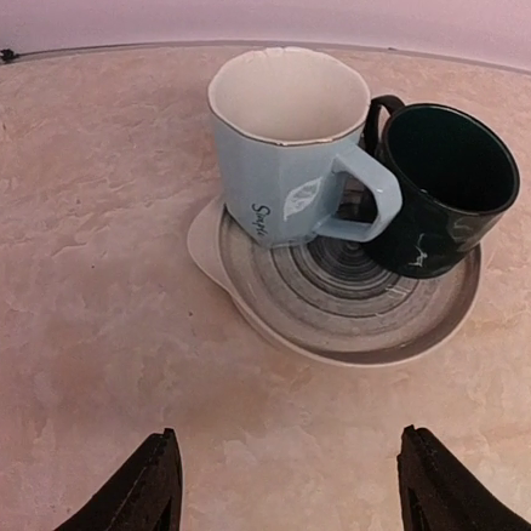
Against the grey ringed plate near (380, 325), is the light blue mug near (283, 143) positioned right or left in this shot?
Left.
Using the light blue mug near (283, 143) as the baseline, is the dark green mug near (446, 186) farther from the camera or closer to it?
Farther.
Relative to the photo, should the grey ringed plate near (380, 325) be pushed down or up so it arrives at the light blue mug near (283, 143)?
Up.
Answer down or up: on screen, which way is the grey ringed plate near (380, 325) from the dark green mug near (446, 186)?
Down.
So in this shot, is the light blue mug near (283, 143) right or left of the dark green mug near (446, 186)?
Left.
